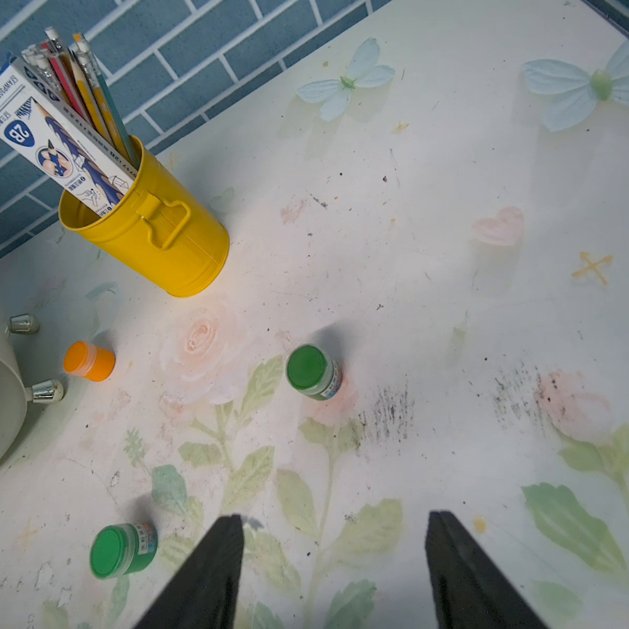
In the wrist-mounted camera's picture, how far above or below the tool's aim does the pencil box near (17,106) appear, in m?
Answer:
0.11 meters up
how much up/down does the arm need to go, in the gripper frame, to face the green-lidded can near (126,544) straight on
Answer in m.
Answer:
0.17 meters down
Do you know how far the fingertips are from the yellow bucket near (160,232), in m?
Answer:
0.29 meters
How far forward along the approach axis does the green-lidded can near (126,544) sit relative to the gripper's fingertips, in m?
Answer:
0.11 meters
Would the pencil box remain out ahead of the end effector after it moves 0.3 meters forward? Write 1 for yes and 0 for no.
Answer:
0
